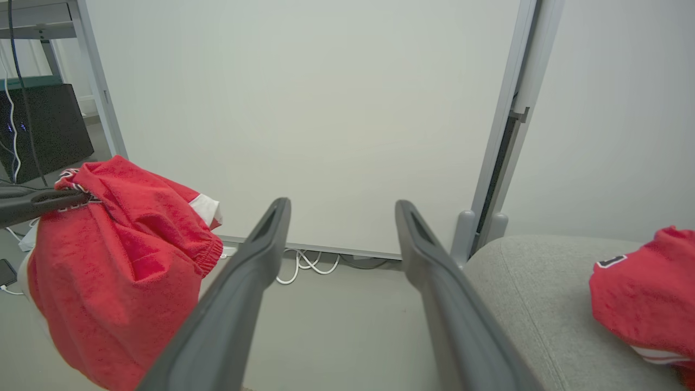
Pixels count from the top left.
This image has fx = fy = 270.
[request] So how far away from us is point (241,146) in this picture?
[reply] about 682 millimeters
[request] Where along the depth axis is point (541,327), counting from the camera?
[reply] about 264 millimeters
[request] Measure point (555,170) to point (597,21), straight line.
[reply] about 302 millimeters
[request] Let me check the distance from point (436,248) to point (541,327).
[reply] about 280 millimeters
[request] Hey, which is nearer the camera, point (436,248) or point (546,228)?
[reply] point (436,248)
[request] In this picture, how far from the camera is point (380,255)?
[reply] about 775 millimeters
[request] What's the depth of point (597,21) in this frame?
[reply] about 459 millimeters
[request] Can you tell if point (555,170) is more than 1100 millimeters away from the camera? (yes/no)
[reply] no
